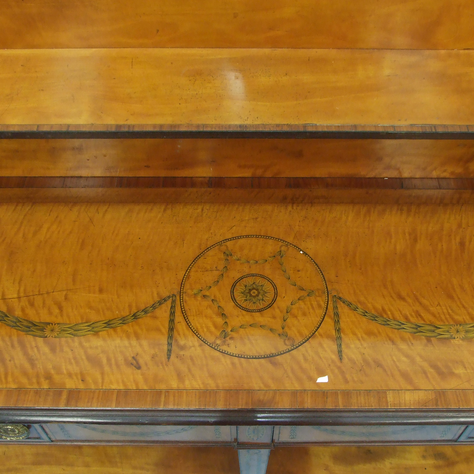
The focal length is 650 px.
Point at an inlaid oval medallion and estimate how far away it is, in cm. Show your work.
Pixel: (254, 296)
Edges: (180, 295), (328, 298)
Apparent span = √((328 - 180)² + (298 - 295)²) = 148 px
True span ≈ 22.5 cm
Depth = focal length × true span / apparent span = 650 × 22.5 / 148 = 98.8 cm
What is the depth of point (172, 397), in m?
0.89
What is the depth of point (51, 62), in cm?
94.7
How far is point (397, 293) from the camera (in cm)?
98.7
